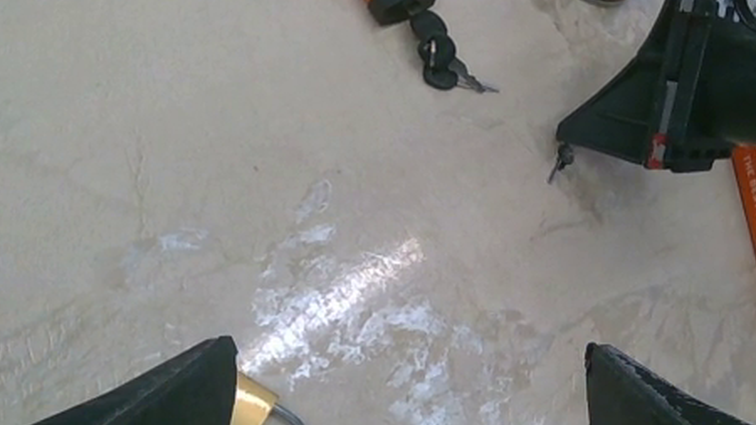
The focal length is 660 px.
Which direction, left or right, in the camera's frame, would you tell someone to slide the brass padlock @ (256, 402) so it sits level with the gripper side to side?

right

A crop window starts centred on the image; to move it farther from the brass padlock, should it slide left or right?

right

